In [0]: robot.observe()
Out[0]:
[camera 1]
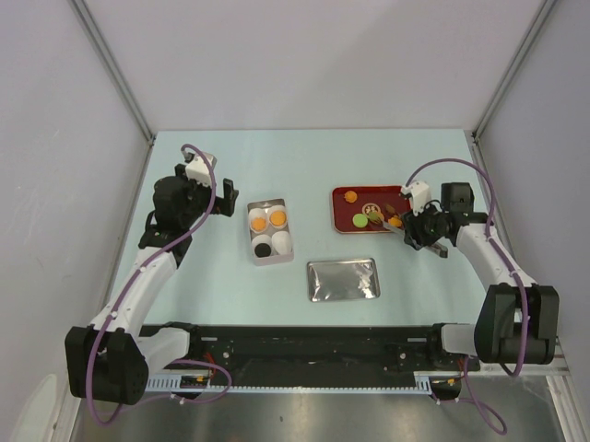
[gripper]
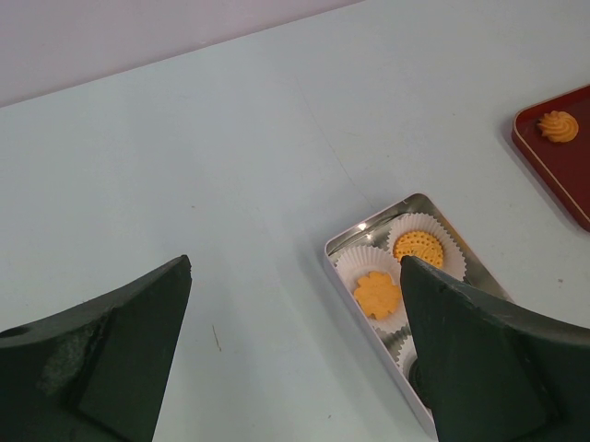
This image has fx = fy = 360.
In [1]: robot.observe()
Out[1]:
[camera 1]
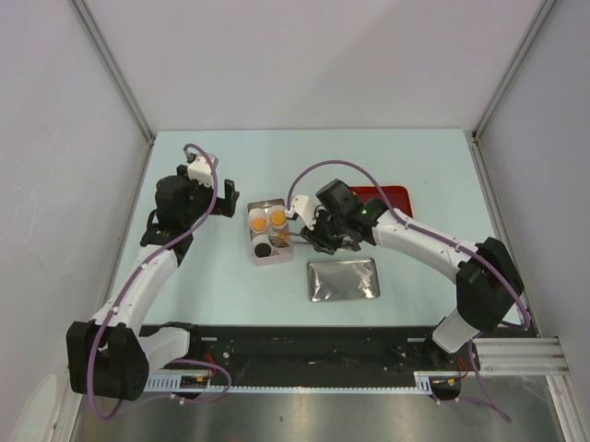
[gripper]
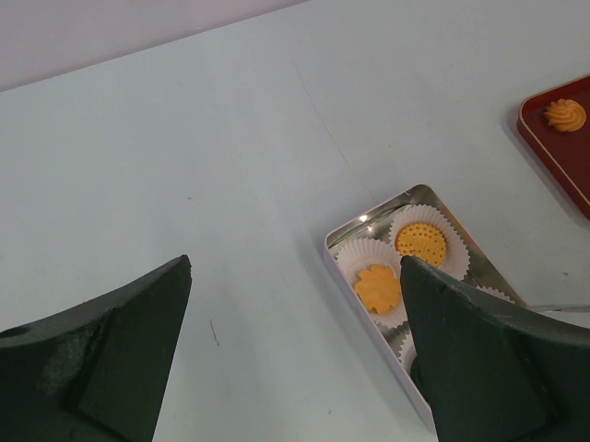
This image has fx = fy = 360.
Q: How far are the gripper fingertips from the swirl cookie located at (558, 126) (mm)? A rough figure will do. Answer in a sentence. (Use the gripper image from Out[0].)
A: The swirl cookie located at (558, 126) sits 408 millimeters from the gripper's fingertips.
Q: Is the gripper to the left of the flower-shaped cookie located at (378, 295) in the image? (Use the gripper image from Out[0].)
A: yes
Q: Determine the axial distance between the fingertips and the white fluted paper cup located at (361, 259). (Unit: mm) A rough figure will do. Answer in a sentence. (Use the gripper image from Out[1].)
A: Measured along the approach axis, the fingertips are short of the white fluted paper cup located at (361, 259) by 106 millimeters.
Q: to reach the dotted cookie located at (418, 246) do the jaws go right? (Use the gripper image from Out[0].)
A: yes
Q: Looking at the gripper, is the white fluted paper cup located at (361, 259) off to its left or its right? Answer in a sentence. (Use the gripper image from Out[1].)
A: With the gripper as reference, the white fluted paper cup located at (361, 259) sits to the right.
